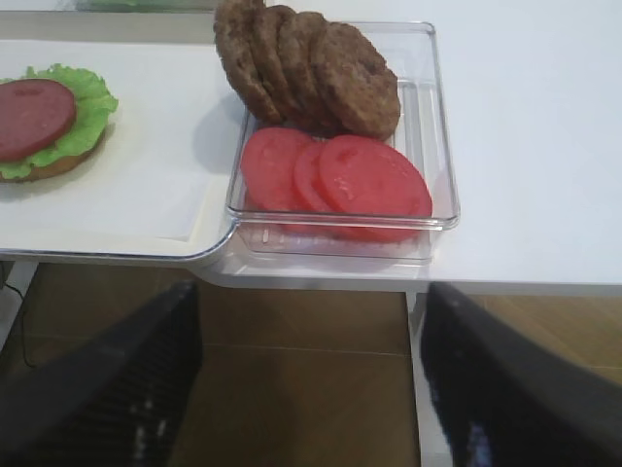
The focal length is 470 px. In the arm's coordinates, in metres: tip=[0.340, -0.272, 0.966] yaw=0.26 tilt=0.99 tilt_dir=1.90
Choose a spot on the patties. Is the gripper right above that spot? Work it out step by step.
Patties: pixel (307, 70)
Spot straight below the gripper: (340, 433)
Offset right in the picture ≈ -0.013 m
Offset up in the picture ≈ 0.213 m
Picture right, in the arm's axes = (cos(yaw), sin(yaw)) = (cos(0.26), sin(0.26)) = (0.966, 0.257)
Picture up, in the arm's axes = (-sin(yaw), cos(yaw)) = (-0.257, 0.966)
Move = offset right * picture right + offset up * picture up = -0.013 * (0.966, 0.257) + 0.213 * (-0.257, 0.966) = (-0.067, 0.202) m
New position = tip + move = (0.340, -0.272) + (-0.067, 0.202) = (0.273, -0.070) m
Length of the move = sqrt((-0.067)^2 + 0.202^2) = 0.213 m
Lined up (within 0.02 m)? 0.213 >= 0.02, so no
